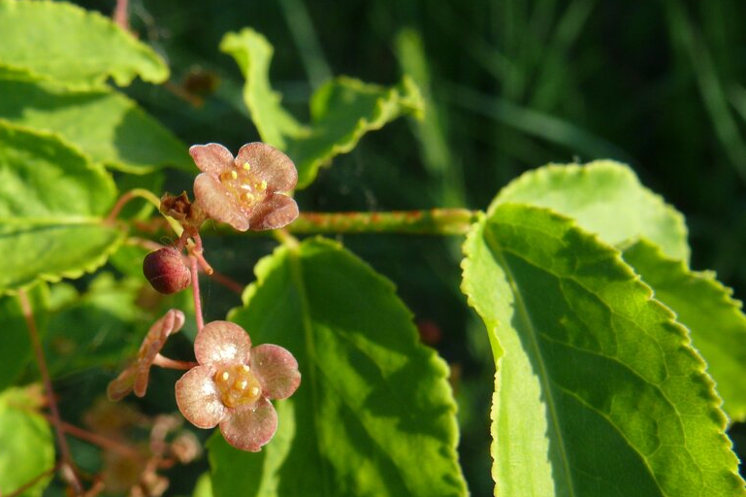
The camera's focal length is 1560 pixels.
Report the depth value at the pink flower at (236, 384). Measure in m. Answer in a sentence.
The pink flower at (236, 384) sits 0.108 m from the camera.
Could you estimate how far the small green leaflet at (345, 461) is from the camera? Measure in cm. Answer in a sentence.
The z-distance from the camera to the small green leaflet at (345, 461) is 11.7 cm.
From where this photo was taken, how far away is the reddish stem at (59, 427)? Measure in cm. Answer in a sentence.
Along the camera's viewing axis, the reddish stem at (59, 427) is 12.6 cm out.
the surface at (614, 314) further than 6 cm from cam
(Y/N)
Y
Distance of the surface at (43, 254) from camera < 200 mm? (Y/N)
Y
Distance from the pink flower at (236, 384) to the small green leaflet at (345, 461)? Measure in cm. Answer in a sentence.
A string stretched from the small green leaflet at (345, 461) to the pink flower at (236, 384) would measure 1.3 cm.
